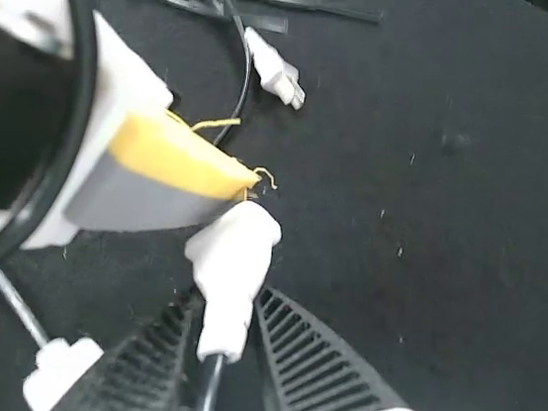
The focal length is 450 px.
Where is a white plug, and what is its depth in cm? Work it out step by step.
Pixel: (229, 253)
Edge pixels: (196, 351), (246, 201)
Size in pixels = √((246 - 196)² + (351 - 201)²) = 158 px
Actual size ≈ 4.1 cm
Depth = focal length × actual size / size in pixels = 450 × 4.1 / 158 = 11.7 cm
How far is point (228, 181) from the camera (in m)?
0.110
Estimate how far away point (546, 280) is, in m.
0.234
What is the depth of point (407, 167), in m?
0.251
